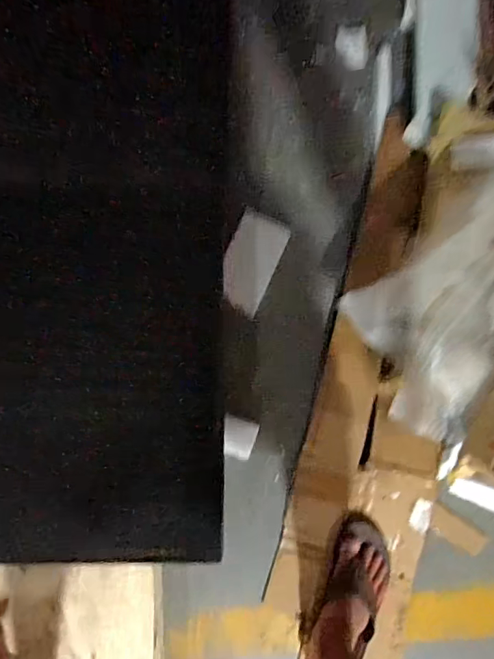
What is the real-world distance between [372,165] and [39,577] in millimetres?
911

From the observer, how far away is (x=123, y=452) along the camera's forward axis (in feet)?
2.63

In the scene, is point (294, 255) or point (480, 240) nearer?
point (480, 240)

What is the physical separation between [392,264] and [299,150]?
0.28 m

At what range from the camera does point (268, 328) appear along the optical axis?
88.5cm

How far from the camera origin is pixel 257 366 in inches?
34.33

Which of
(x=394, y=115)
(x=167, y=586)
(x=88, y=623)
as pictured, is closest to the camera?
(x=88, y=623)

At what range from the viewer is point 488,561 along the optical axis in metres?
0.90

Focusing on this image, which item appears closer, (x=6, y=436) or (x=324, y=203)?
(x=6, y=436)

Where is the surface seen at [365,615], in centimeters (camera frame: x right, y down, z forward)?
(20.2, 48.6, 81.5)

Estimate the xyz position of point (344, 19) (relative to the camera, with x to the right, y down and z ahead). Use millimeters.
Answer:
(189, -602, 930)

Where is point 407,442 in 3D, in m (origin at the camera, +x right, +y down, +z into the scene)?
(0.283, 0.201, 0.847)

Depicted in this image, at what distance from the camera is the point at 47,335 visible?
79.0 cm

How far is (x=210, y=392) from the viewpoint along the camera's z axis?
84.6cm

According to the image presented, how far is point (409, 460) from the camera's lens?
0.85 metres

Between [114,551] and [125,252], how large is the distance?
0.49 meters

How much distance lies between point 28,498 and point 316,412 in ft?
1.65

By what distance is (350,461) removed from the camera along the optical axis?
0.87 metres

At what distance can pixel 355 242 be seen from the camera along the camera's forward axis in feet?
2.92

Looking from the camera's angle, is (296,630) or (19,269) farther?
(296,630)

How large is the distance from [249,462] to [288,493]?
3.64 inches

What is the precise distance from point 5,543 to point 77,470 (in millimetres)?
147

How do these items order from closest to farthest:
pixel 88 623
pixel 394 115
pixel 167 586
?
pixel 88 623 → pixel 167 586 → pixel 394 115
